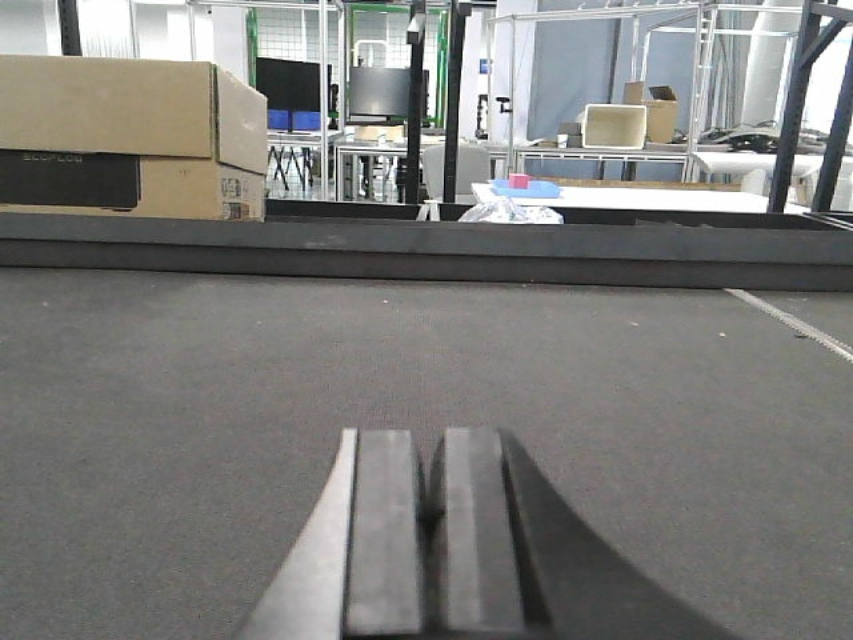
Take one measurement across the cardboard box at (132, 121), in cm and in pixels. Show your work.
Physical span ≈ 20.7 cm
Edge pixels: (129, 214), (135, 61)
Span in pixels = √((135 - 129)² + (214 - 61)²) = 153 px
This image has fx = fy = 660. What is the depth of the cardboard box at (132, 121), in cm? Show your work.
Depth = focal length × physical span / span in pixels = 660 × 20.7 / 153 = 89.3 cm
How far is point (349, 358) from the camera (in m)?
0.645
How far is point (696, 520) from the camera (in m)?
0.410
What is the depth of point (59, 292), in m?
0.827
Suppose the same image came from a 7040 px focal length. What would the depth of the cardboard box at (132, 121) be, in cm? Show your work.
Depth = focal length × physical span / span in pixels = 7040 × 20.7 / 153 = 952.5 cm
